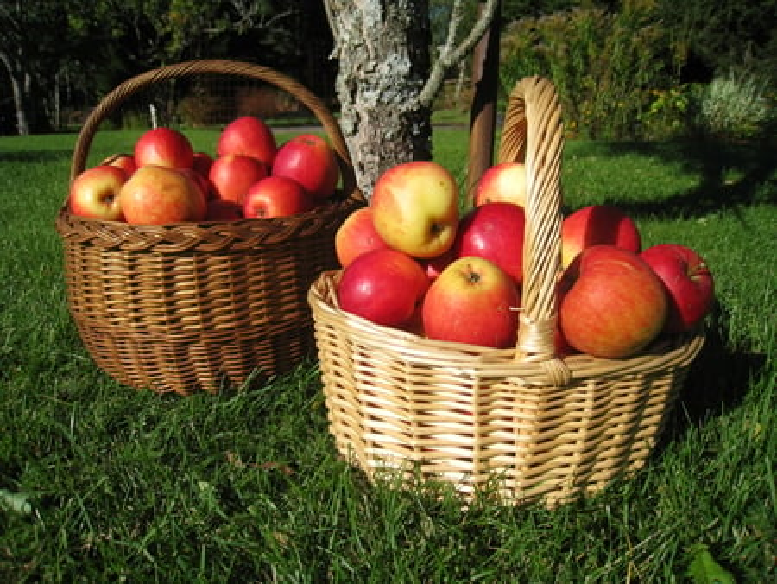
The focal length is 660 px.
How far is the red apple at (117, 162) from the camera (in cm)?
82.5
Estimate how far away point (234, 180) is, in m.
0.774
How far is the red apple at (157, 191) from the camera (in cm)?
67.6
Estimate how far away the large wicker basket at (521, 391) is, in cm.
48.8
